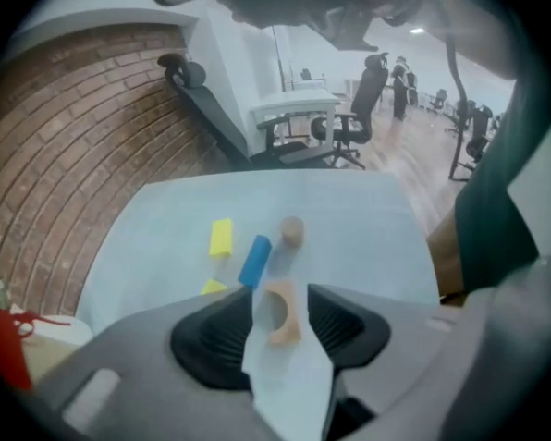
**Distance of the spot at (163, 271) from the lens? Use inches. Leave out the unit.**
7.6

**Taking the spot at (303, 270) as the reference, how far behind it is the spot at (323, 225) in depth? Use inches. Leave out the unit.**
1.3

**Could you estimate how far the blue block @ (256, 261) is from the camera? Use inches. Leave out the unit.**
6.0

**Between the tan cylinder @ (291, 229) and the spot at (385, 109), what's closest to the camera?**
tan cylinder @ (291, 229)

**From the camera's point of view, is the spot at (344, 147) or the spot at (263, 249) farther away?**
spot at (344, 147)

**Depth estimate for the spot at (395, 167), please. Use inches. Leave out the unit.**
51.4

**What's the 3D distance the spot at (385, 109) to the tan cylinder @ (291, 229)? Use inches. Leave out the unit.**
212.5

